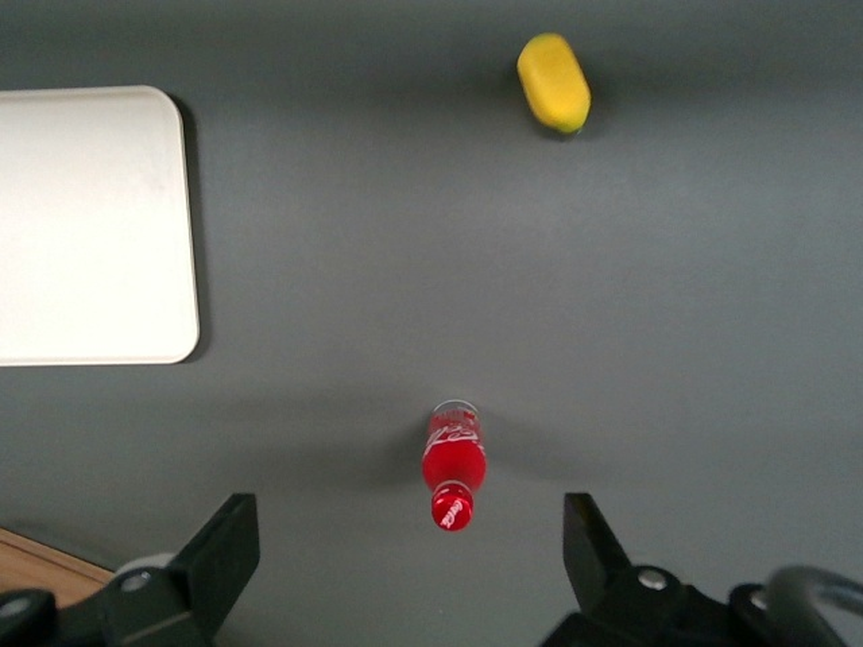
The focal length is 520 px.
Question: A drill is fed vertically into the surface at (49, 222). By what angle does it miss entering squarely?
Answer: 0 degrees.

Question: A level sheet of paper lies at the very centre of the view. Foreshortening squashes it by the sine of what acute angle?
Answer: 82 degrees.

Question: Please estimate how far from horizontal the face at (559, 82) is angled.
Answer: 5 degrees.

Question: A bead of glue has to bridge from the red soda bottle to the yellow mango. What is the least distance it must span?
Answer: 26.1 cm.

